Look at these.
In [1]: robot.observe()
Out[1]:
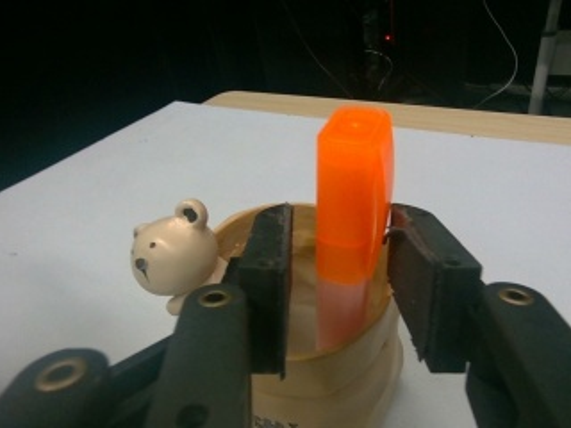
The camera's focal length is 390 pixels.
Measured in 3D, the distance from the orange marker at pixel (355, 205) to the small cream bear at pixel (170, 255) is 5.9 cm.
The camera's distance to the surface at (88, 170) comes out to 41.7 cm.
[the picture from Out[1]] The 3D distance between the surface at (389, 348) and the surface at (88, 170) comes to 38.7 cm.
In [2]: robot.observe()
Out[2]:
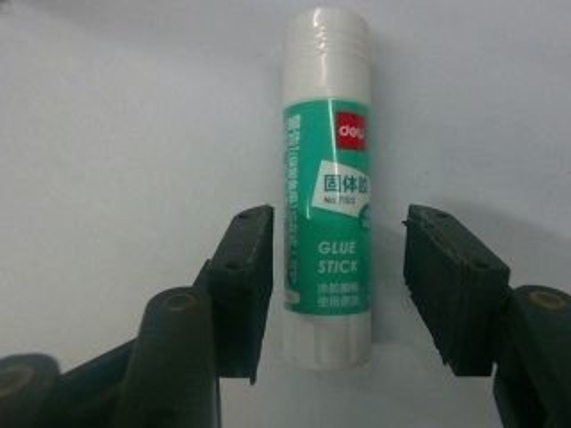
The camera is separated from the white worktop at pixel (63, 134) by 15.2 cm.
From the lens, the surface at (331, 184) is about 10.0 cm away.
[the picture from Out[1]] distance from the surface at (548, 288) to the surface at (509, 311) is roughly 16.3 cm
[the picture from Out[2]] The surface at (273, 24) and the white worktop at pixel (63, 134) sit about 9.0 cm from each other.
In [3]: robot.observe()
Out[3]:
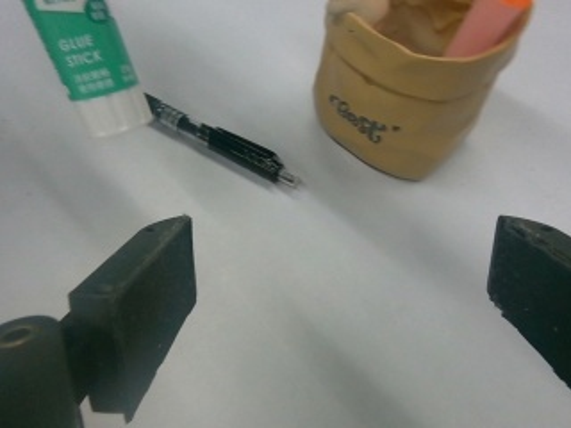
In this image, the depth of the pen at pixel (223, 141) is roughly 20.6 cm.
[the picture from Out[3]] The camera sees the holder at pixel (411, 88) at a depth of 14.3 cm.
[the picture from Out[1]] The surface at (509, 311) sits 6.1 cm from the camera.
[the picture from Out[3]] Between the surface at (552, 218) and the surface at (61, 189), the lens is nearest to the surface at (552, 218).
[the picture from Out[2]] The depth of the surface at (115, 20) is 14.8 cm.
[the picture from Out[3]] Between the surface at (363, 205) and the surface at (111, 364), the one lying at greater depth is the surface at (363, 205).
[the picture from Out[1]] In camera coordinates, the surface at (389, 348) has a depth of 12.8 cm.
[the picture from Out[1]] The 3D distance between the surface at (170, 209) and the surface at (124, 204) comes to 5.1 cm.
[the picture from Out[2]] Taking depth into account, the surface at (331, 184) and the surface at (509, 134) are 6.0 cm apart.
